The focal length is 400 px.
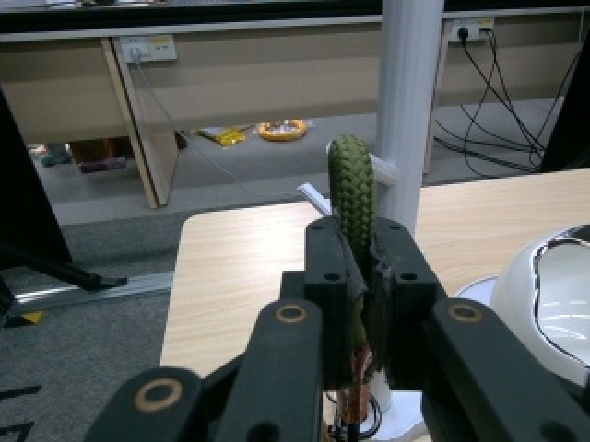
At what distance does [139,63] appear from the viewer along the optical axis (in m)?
1.356

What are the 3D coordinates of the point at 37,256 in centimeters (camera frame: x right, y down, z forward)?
(-71.3, 10.0, 115.6)

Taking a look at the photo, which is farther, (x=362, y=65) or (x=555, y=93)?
(x=555, y=93)

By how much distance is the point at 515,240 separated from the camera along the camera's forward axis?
413 mm

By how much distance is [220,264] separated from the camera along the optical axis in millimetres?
404

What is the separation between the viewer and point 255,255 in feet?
1.361

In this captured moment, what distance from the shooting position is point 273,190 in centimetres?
175.0

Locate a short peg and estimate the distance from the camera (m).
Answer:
[386, 170], 0.147 m

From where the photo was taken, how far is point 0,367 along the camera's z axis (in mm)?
1044

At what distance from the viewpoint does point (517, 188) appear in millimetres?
501

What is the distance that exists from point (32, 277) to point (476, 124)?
197.1 cm

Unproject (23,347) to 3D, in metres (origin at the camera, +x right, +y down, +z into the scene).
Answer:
(-0.713, 0.333, 1.094)

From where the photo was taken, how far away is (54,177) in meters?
1.910

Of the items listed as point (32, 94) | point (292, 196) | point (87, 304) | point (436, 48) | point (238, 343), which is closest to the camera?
point (436, 48)

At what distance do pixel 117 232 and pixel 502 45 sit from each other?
167.7 cm

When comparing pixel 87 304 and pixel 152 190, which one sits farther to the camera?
pixel 152 190

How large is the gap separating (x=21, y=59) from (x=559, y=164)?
5.980 feet

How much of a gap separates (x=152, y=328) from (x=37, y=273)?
1.542 ft
